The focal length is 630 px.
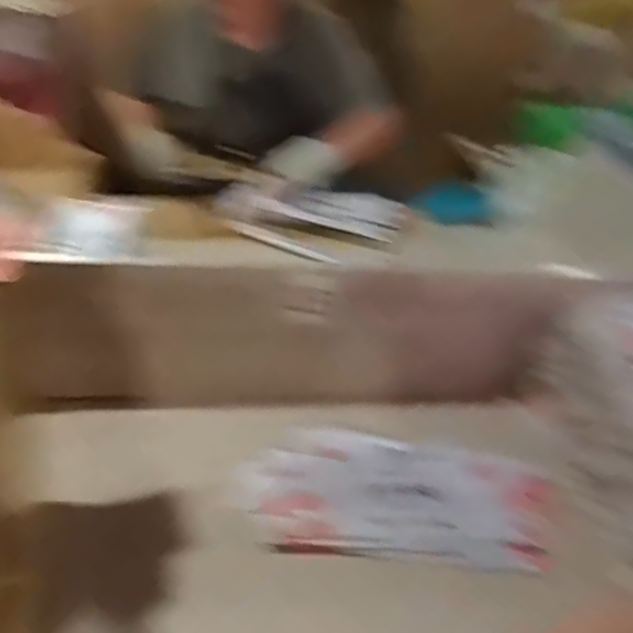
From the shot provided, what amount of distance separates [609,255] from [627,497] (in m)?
0.533

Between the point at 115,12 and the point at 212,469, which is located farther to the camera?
the point at 115,12

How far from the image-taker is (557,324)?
770mm

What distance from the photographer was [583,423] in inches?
29.05

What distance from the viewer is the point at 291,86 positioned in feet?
4.488

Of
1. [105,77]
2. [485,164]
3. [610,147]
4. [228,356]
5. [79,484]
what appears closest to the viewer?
[79,484]

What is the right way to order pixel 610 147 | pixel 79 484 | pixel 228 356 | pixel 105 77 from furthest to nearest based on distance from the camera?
pixel 105 77 > pixel 610 147 > pixel 228 356 > pixel 79 484

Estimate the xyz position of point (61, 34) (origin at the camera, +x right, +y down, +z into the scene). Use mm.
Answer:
(-670, -740, 1644)

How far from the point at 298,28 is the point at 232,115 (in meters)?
0.291

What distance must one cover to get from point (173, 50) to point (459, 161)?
0.754m

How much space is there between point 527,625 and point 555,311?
13.90 inches

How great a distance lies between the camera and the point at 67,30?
5.335ft

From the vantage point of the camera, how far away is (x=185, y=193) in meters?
1.261

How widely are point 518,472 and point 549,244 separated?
20.23 inches

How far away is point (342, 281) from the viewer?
0.757m

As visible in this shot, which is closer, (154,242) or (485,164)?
(154,242)

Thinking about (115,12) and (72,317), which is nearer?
(72,317)

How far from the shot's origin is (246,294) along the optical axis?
0.732 metres

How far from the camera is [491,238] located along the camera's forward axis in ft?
3.719

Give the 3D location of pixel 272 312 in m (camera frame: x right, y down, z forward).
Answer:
(-0.054, -0.005, 0.756)

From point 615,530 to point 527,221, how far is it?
611 mm

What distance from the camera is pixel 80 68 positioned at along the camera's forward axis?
1.677 m

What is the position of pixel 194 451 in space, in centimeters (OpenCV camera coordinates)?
(-14.0, 15.5, 71.9)
